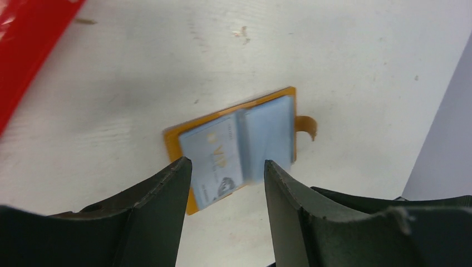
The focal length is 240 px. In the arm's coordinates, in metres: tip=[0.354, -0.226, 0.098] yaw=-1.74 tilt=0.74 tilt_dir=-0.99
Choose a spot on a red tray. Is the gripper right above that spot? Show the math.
Red tray: at (35, 19)
Spot straight below the gripper: (175, 122)
Error right in the image ≈ -0.079 m
Error up in the image ≈ 0.080 m
Image right, in the arm's axes = (cos(yaw), sin(yaw)) = (cos(-1.74), sin(-1.74)) = (-0.168, -0.986)
Image up, in the arm's axes = (-sin(yaw), cos(yaw)) = (0.986, -0.168)
Move = error right × image right + error up × image up = -0.079 × (-0.168, -0.986) + 0.080 × (0.986, -0.168) = (0.092, 0.064) m
New position = tip + move = (0.354, -0.226) + (0.092, 0.064) = (0.446, -0.162) m
Length of the move = √(0.092² + 0.064²) = 0.112 m
Lined up (within 0.02 m)? 0.112 ≥ 0.02, so no
